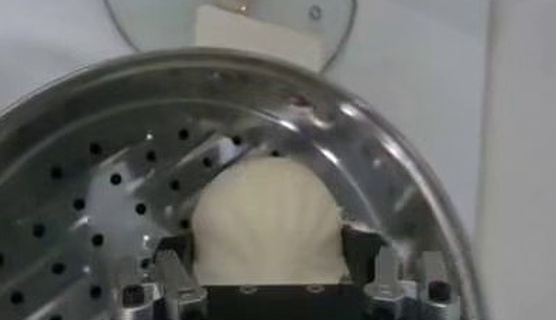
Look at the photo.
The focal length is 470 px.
Of the point at (431, 312) and the tray at (35, 262), the more remote from the camera is the tray at (35, 262).
In this image, the depth of the held baozi at (267, 220) is roughly 0.218 m.
The camera sees the point at (28, 138) at a depth of 0.233 m.
